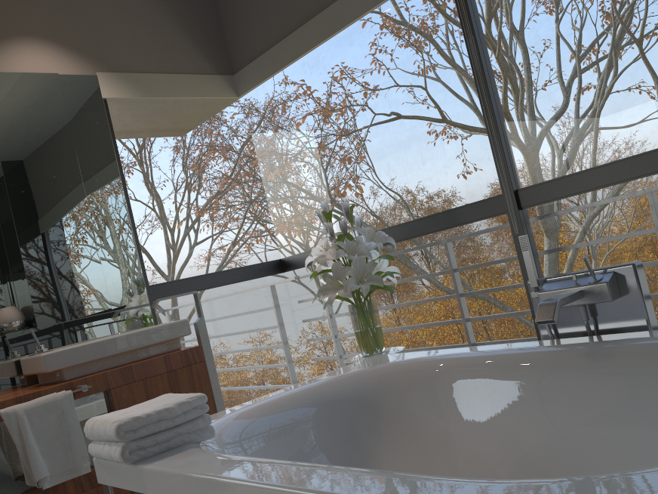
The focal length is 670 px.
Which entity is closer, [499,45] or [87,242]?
[87,242]

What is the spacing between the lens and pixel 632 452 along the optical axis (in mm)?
1886

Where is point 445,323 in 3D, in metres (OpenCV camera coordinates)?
(1.25, 0.82, 7.20)

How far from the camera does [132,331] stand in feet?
10.6

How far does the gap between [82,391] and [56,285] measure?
748 mm

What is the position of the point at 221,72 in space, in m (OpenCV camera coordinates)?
(-0.70, -1.14, 4.39)

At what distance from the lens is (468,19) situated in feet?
10.1

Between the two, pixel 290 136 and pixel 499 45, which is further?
pixel 290 136

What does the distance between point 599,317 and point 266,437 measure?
1.21m

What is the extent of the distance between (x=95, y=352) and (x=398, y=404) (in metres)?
1.47

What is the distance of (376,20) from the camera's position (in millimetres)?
5813

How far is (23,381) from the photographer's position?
10.7 feet

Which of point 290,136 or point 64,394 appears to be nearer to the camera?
point 64,394

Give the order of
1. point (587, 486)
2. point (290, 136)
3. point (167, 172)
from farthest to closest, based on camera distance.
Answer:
point (290, 136) → point (167, 172) → point (587, 486)

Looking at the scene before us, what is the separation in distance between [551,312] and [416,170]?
3554 mm

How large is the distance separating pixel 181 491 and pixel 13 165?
2.35 metres

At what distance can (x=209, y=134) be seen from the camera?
25361 mm

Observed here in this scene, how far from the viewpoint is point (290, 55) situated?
3.98 metres

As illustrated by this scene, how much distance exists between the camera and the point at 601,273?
7.31 feet

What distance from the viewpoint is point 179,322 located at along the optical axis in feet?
11.2

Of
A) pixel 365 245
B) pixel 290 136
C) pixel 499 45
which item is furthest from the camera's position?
pixel 290 136

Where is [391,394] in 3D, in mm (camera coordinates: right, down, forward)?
(240, 568, 2570)

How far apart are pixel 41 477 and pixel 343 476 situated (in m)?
1.87
